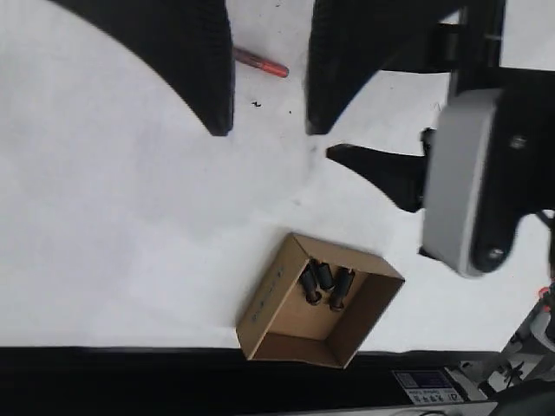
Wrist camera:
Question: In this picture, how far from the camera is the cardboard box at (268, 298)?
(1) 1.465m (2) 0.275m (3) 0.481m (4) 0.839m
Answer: (3) 0.481m

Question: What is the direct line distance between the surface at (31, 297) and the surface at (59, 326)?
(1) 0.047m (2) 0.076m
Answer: (1) 0.047m

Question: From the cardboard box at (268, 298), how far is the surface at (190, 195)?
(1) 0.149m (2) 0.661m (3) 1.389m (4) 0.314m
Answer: (1) 0.149m

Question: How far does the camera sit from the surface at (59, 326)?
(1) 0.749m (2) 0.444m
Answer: (2) 0.444m

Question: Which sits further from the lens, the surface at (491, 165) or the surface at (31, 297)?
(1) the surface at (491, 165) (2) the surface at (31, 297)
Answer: (2) the surface at (31, 297)

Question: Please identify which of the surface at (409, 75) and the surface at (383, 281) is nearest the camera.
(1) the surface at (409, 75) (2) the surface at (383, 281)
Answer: (1) the surface at (409, 75)

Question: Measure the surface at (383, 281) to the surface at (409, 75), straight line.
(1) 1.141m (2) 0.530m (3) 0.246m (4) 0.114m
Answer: (3) 0.246m

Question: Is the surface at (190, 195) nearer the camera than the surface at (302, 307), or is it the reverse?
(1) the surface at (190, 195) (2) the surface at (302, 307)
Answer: (1) the surface at (190, 195)

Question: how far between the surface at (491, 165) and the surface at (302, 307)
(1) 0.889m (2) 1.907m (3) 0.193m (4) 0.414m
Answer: (4) 0.414m

